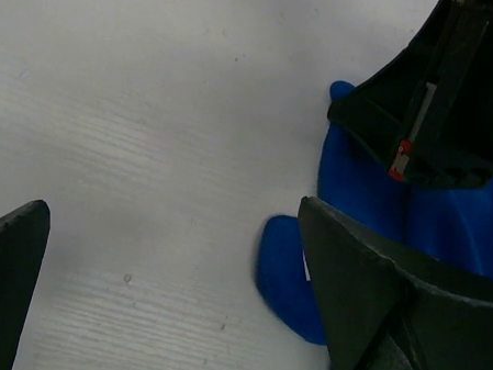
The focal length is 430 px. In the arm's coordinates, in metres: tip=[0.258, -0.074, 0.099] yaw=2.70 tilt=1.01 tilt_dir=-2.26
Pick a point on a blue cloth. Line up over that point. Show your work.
Blue cloth: pixel (472, 230)
Where the gripper would land: (120, 199)
Gap right in the image: about 0.220 m
Gap up in the image: about -0.020 m
Image right, in the arm's axes = (cos(yaw), sin(yaw)) = (cos(2.70), sin(2.70)) = (-0.904, 0.427)
Image up, in the arm's axes = (-sin(yaw), cos(yaw)) = (-0.427, -0.904)
Move = gap right * image right + gap up * image up = 0.220 * (-0.904, 0.427) + (-0.020) * (-0.427, -0.904) = (-0.190, 0.112) m
Goal = tip + move = (0.258, -0.074) + (-0.190, 0.112) = (0.068, 0.038) m
Distance to move = sqrt((-0.190)^2 + 0.112^2) = 0.221 m
Already lined up (within 0.02 m)? 0.221 >= 0.02, so no
